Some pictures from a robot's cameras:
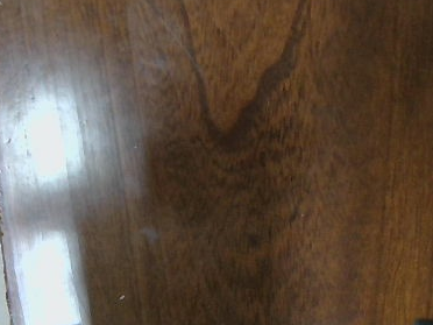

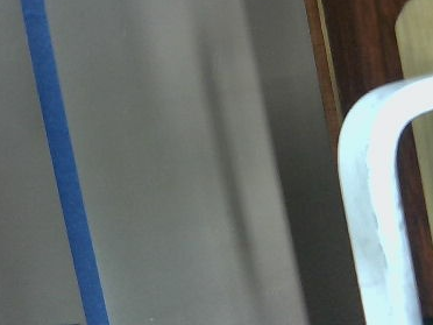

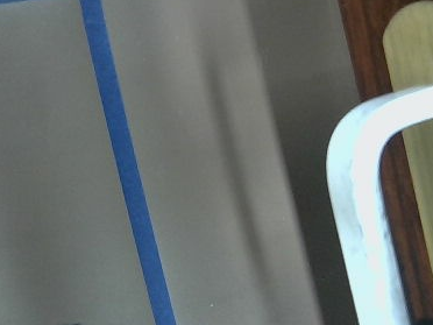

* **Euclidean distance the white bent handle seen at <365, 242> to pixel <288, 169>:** 0.155 m
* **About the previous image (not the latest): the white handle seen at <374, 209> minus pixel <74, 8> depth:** -0.110 m
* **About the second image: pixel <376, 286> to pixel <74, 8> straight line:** 0.180 m
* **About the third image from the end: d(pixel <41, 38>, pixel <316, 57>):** 0.113 m
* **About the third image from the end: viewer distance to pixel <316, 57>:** 0.225 m
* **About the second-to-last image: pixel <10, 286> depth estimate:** 0.239 m
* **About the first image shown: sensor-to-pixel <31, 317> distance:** 0.240 m
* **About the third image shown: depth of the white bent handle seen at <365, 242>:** 0.141 m
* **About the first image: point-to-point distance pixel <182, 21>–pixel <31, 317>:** 0.145 m
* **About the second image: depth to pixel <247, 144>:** 0.282 m
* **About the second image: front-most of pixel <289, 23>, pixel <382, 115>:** pixel <382, 115>
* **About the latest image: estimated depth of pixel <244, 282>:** 0.289 m
